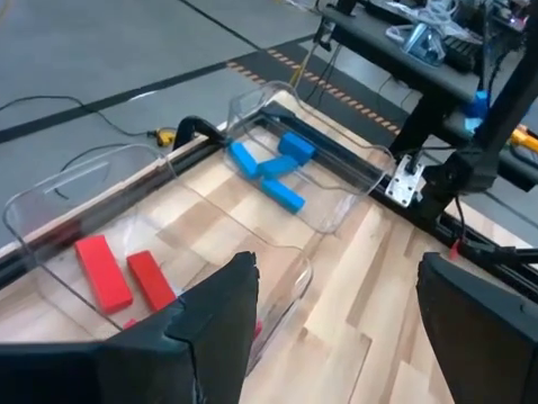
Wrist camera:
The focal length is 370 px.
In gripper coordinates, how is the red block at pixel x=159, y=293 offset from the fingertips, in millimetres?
170 mm left, 169 mm down and 240 mm forward.
